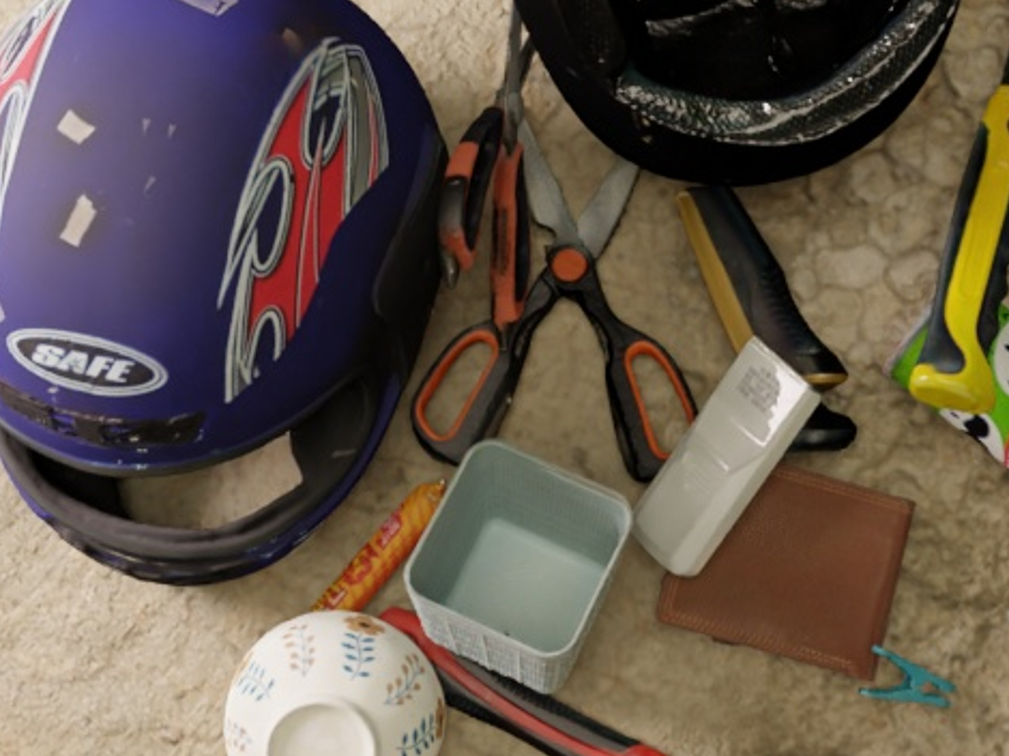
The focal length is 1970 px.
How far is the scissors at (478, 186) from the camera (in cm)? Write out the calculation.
Edges: (513, 10), (493, 318)
Real size across the line of sight: about 16.2 cm
Size in pixels = sqrt((513 - 493)^2 + (318 - 10)^2) = 309 px
Distance from the camera = focal length * real size / size in pixels = 1970 * 16.2 / 309 = 103.3 cm
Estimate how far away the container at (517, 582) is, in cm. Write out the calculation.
Edges: (556, 464), (467, 659)
Real size across the line of sight: about 10.9 cm
Size in pixels = sqrt((556 - 467)^2 + (659 - 464)^2) = 214 px
Distance from the camera = focal length * real size / size in pixels = 1970 * 10.9 / 214 = 100.3 cm
